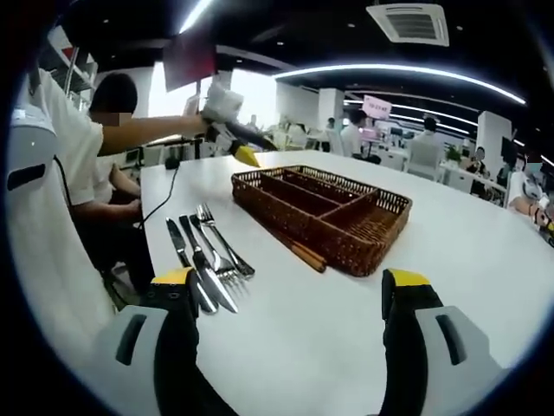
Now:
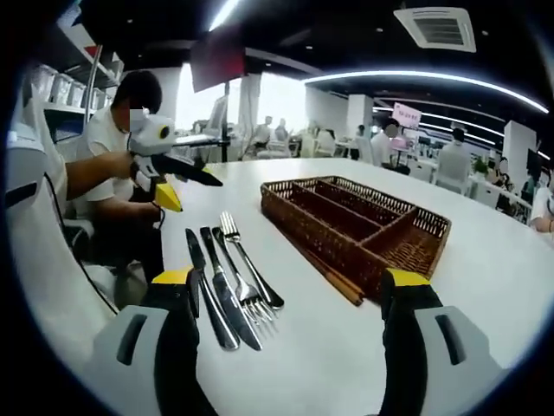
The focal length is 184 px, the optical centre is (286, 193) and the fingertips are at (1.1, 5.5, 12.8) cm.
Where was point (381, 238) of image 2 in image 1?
[341, 215]
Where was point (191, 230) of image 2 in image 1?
[171, 220]
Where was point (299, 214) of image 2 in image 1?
[265, 198]
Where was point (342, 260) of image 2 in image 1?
[305, 234]
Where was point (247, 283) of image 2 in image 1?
[221, 257]
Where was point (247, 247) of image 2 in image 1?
[221, 229]
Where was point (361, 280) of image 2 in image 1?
[323, 250]
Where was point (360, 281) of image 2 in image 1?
[322, 251]
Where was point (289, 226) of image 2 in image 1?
[258, 210]
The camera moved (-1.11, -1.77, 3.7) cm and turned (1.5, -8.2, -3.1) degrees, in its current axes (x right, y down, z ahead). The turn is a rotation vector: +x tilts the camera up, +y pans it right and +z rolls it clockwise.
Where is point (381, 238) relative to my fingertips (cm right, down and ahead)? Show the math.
In image 1: (341, 215)
Lens distortion: too large to triangulate
Estimated depth ≈ 24.4 cm
Right of the camera ≈ 14.3 cm
Down from the camera ≈ 6.9 cm
From the fingertips = (right, down, depth) - fingertips = (14.3, 6.9, 24.4) - (1.1, 5.5, 12.8) = (13.2, 1.4, 11.6) cm
Would closing now pinch that exact spot? no
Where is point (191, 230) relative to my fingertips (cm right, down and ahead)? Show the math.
In image 1: (171, 220)
Lens distortion: too large to triangulate
Estimated depth ≈ 28.2 cm
Right of the camera ≈ -16.3 cm
Down from the camera ≈ 6.5 cm
From the fingertips = (right, down, depth) - fingertips = (-16.3, 6.5, 28.2) - (1.1, 5.5, 12.8) = (-17.4, 1.0, 15.4) cm
Would closing now pinch that exact spot? no
